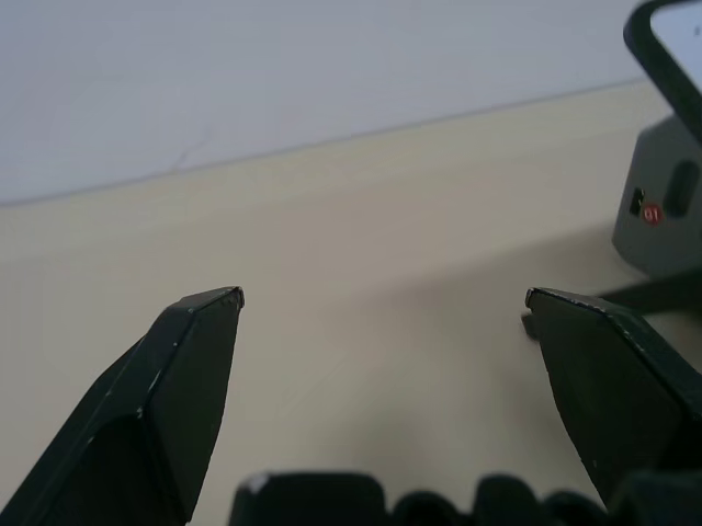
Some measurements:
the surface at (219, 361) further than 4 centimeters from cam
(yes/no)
yes
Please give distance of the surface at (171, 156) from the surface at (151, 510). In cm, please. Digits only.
47.2
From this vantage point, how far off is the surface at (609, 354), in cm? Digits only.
7.2
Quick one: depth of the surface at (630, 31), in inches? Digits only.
4.6
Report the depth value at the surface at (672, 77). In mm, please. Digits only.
109
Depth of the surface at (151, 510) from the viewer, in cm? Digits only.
6.3
